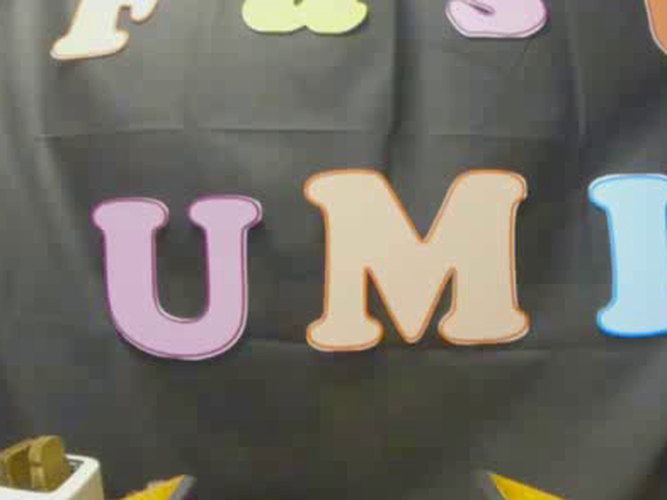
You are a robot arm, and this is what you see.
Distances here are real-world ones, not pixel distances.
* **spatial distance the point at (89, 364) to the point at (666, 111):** 117.3 cm.
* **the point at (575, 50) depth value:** 90.0 cm.
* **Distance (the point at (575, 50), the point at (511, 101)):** 18.9 cm.
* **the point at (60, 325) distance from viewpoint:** 93.5 cm.
